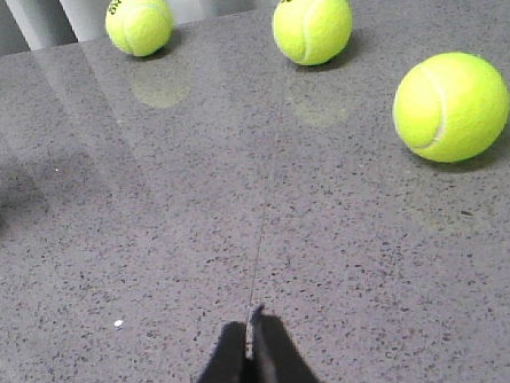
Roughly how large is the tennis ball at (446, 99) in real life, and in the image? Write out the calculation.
True size ≈ 6.4 cm
Endpoints: (427, 60), (475, 155)
Apparent size = √((475 - 427)² + (155 - 60)²) = 106 px
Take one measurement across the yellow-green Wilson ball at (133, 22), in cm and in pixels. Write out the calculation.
True size ≈ 6.7 cm
Endpoints: (106, 22), (172, 22)
Apparent size = 172 - 106 = 66 px
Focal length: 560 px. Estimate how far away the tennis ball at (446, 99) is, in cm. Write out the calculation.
Distance = focal length · true size / apparent size = 560 · 6.4 / 106 = 33.8 cm
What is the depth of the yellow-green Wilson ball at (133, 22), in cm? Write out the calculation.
Distance = focal length · true size / apparent size = 560 · 6.7 / 66 = 56.8 cm
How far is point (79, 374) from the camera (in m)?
0.308
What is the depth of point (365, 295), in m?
0.302
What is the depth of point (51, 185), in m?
0.458
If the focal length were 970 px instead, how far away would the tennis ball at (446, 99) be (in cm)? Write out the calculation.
Distance = focal length · true size / apparent size = 970 · 6.4 / 106 = 58.6 cm
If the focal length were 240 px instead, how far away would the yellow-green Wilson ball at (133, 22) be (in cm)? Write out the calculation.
Distance = focal length · true size / apparent size = 240 · 6.7 / 66 = 24.4 cm
